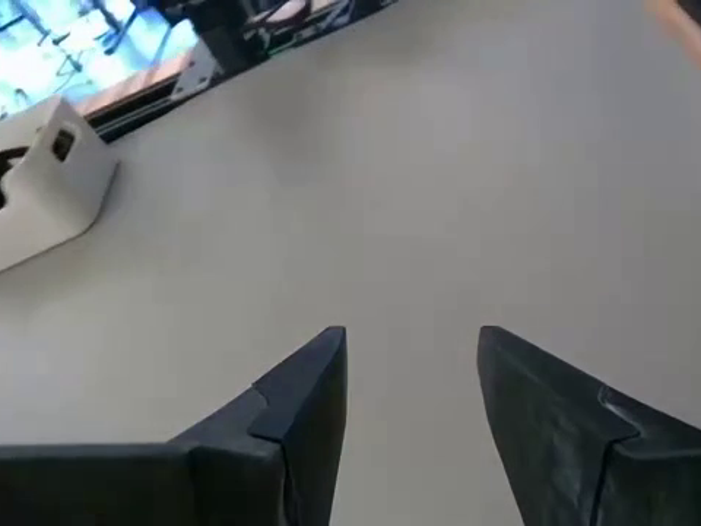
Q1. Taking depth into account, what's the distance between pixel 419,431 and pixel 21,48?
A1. 423.6 cm

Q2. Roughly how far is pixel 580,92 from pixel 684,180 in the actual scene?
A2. 9.4 cm

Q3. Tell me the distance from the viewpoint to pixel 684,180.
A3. 22.3 cm

